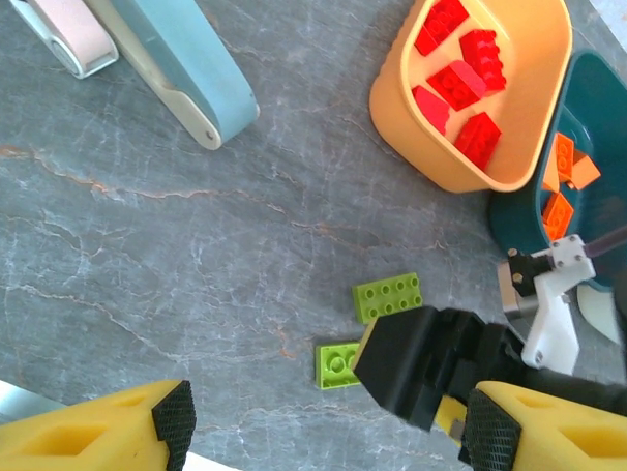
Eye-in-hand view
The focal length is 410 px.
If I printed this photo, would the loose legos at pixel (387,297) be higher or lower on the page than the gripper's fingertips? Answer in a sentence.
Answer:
The loose legos at pixel (387,297) is higher in the photo.
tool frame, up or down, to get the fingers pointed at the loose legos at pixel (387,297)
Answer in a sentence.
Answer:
For pointing at the loose legos at pixel (387,297), the required vertical shift in the gripper's frame is down.
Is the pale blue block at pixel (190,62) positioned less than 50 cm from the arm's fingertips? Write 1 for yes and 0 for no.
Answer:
1
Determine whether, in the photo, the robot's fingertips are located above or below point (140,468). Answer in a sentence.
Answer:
In the photo, the robot's fingertips are above point (140,468).
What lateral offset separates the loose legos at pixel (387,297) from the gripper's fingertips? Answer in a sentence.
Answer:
The horizontal offset in the image from the tool tip to the loose legos at pixel (387,297) is 4.8 cm to the right.
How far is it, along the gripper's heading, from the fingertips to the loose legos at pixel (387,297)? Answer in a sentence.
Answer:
Projected onto the approach axis, the distance from the fingertips to the loose legos at pixel (387,297) comes to 22.3 cm.
